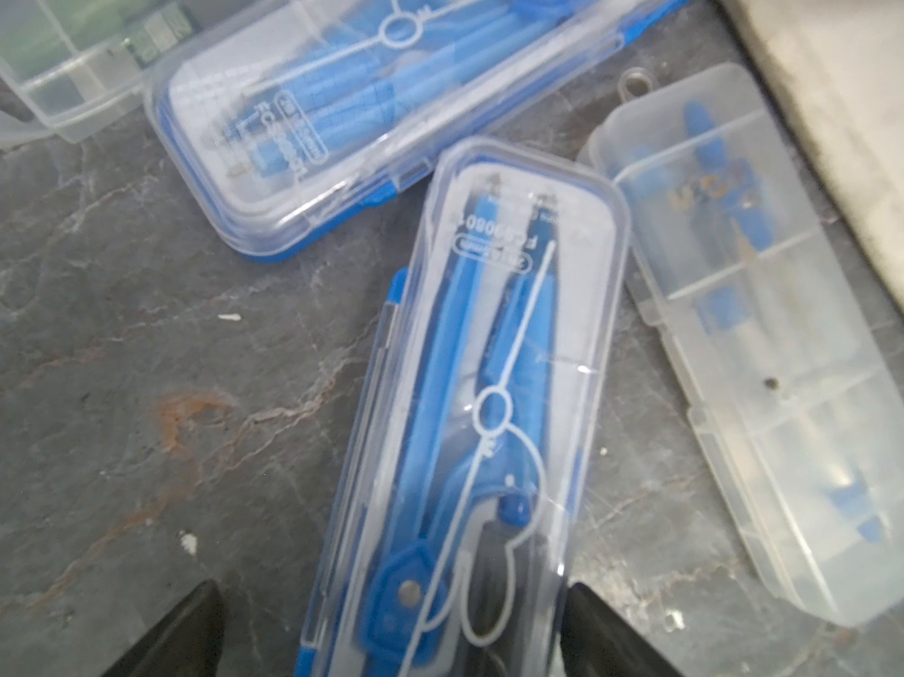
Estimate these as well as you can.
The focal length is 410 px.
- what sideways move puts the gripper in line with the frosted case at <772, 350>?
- right: 9.1 centimetres
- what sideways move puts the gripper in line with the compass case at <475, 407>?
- right: 1.8 centimetres
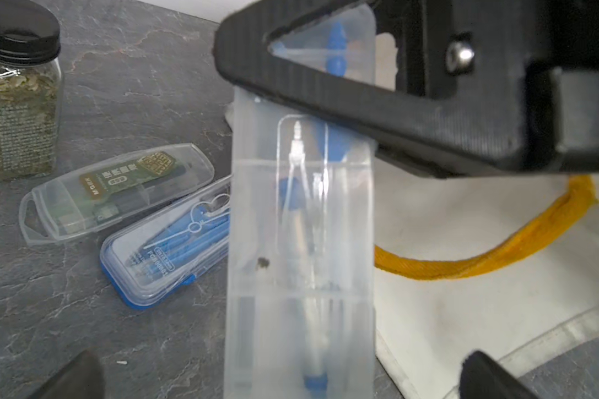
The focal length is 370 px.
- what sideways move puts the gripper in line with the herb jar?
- left: 14.7 centimetres
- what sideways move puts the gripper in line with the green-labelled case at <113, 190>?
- left: 11.9 centimetres
